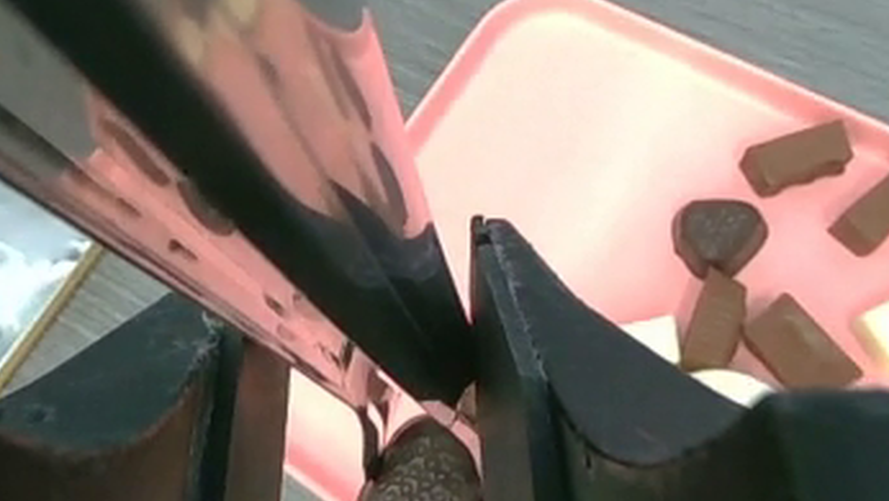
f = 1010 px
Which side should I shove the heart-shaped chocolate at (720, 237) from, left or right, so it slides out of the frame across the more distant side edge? right
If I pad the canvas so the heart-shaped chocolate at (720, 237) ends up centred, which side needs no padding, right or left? left
